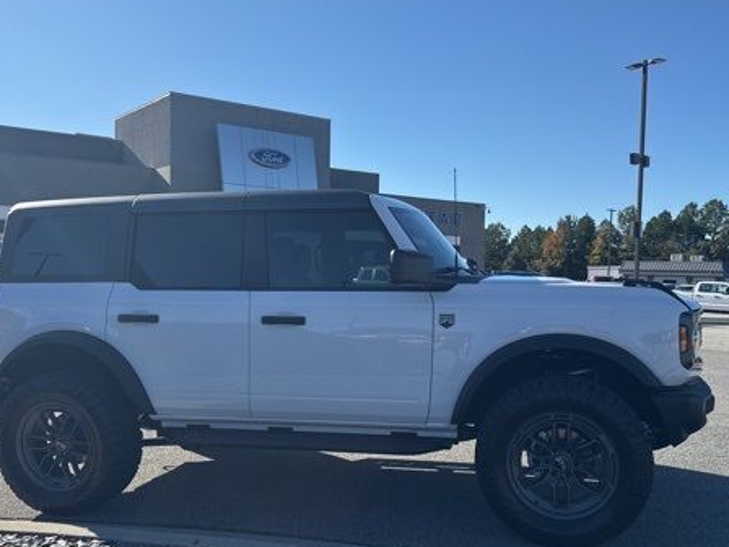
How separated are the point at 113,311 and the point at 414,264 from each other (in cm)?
212

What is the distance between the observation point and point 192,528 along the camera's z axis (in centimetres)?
479

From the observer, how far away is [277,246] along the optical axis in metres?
5.04

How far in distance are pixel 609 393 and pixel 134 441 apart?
3.11 metres

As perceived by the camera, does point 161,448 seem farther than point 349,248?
Yes

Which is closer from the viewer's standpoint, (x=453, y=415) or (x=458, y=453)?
(x=453, y=415)

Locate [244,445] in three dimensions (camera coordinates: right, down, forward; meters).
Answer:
(-0.79, 1.13, 4.99)

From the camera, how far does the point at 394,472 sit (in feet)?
20.2

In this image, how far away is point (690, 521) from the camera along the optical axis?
4851mm

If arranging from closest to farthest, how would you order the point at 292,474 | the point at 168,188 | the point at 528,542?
the point at 528,542
the point at 292,474
the point at 168,188

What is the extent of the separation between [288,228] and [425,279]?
110 centimetres

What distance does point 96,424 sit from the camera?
5029 mm

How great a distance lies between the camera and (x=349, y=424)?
480cm

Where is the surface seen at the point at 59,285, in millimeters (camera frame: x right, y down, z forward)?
(-2086, 89, 5311)

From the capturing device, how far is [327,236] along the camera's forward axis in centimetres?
500

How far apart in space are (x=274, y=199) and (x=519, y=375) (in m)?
1.97

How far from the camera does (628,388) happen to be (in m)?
4.65

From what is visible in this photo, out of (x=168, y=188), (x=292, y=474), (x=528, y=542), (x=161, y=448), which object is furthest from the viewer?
(x=168, y=188)

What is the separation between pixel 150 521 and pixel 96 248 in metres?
1.89

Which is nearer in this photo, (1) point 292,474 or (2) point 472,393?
(2) point 472,393

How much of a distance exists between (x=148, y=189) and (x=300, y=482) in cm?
3472

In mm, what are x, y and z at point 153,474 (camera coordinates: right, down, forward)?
(-1717, 1641, 6202)

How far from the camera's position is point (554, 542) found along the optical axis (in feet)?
14.4
